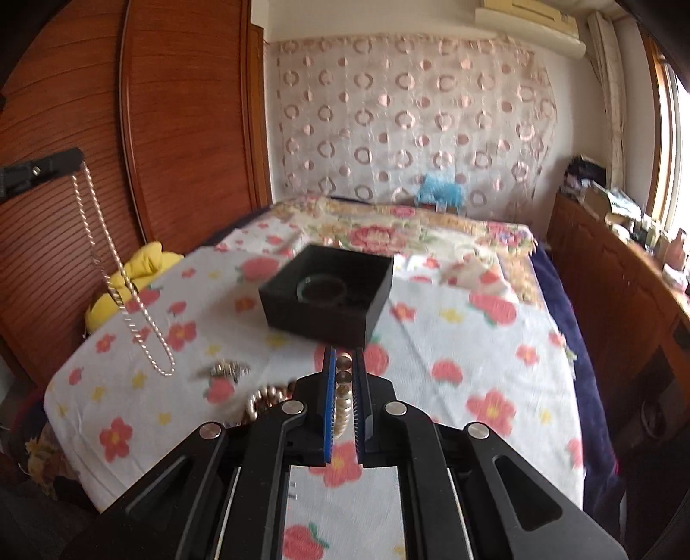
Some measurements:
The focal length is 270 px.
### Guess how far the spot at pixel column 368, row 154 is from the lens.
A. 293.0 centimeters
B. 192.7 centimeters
B

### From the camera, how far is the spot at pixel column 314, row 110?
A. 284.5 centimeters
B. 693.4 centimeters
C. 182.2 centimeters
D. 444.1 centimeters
C

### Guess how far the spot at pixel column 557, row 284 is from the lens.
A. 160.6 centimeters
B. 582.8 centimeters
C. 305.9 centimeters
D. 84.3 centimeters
D

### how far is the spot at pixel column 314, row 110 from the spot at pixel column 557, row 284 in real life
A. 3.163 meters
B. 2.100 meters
B

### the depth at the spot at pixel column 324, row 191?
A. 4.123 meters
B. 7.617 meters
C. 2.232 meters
C

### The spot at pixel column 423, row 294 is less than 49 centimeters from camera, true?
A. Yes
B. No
A

